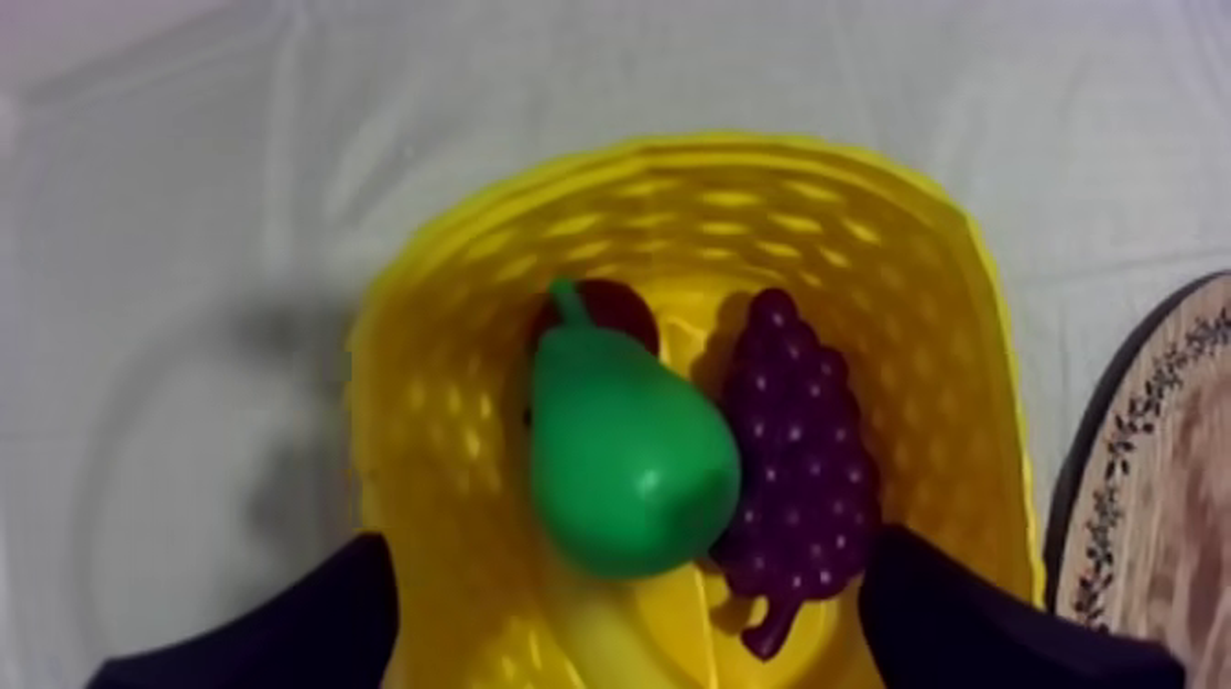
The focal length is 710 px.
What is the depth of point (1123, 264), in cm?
29.3
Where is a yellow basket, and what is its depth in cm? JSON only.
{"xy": [924, 312], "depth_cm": 21.4}
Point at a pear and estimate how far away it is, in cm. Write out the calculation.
Pixel: (629, 466)
Edges: (530, 428), (731, 428)
Size in the image = 731 - 530 = 201 px
Physical size ≈ 6.7 cm
Distance from the camera = focal length × physical size / size in the image = 710 × 6.7 / 201 = 23.7 cm
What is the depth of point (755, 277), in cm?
26.7
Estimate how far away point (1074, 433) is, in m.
0.283
